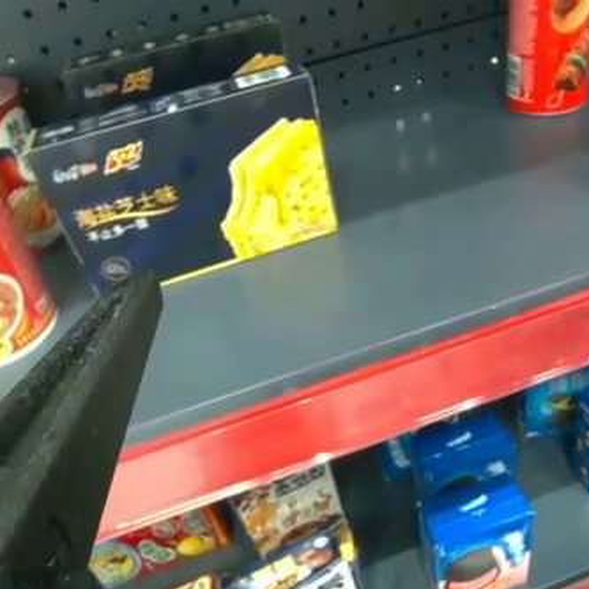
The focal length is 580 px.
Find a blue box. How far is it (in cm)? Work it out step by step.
Position in the image: (478, 515)
Edges: (427, 557), (533, 525)
Size in pixels = √((533 − 427)² + (557 − 525)²) = 111 px
Real size ≈ 10.2 cm
Distance = focal length × real size ÷ size in pixels = 580 × 10.2 ÷ 111 = 53.3 cm
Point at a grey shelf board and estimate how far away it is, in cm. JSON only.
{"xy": [499, 220], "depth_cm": 37.3}
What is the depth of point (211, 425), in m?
0.28
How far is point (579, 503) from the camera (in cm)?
65.8
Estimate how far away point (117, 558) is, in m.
0.63
